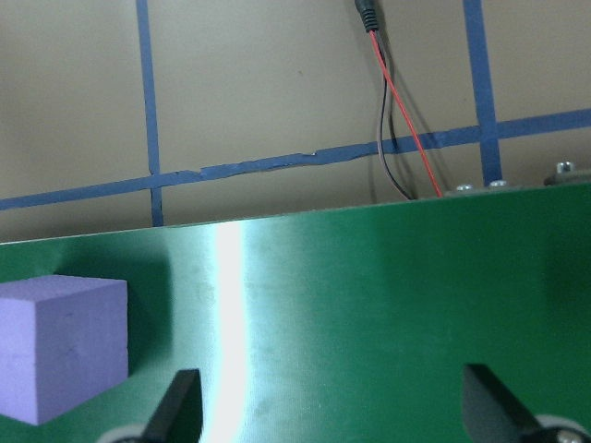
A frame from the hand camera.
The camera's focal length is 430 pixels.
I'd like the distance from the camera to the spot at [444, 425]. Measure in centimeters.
It's roughly 19.0 cm from the lens.
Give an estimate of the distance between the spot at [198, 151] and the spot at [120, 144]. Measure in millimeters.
roughly 73 mm
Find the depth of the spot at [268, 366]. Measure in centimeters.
Its depth is about 22.0 cm.
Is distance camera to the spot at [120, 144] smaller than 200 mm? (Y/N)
N
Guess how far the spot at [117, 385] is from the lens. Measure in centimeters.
Around 25.1 cm.
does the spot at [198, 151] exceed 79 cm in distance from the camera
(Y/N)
N
